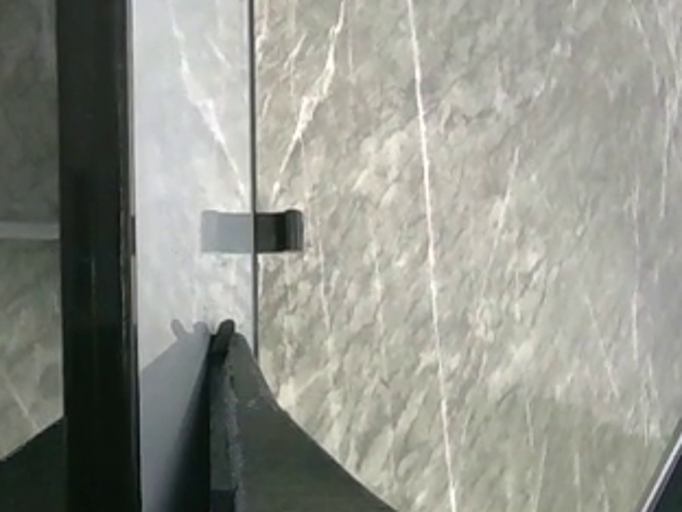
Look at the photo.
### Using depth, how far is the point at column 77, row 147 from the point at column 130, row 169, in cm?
Approximately 0.5 centimetres.

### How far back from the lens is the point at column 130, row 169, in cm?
It's roughly 7.3 centimetres from the lens.

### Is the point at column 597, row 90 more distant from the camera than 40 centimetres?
yes

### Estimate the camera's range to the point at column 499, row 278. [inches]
Roughly 17.2 inches from the viewpoint.

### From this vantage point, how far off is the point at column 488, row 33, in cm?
Depth: 42.7 centimetres.

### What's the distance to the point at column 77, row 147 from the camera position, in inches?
It's roughly 2.8 inches from the lens.

